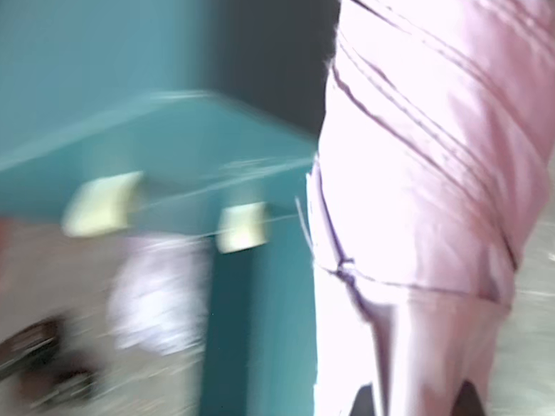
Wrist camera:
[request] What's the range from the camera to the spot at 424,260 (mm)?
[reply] roughly 75mm
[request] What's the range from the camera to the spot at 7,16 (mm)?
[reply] roughly 259mm
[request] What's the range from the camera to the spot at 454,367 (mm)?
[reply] roughly 74mm
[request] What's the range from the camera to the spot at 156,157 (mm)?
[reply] roughly 211mm
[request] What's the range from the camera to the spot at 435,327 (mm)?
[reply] roughly 73mm
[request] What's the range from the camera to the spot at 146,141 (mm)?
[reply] roughly 194mm
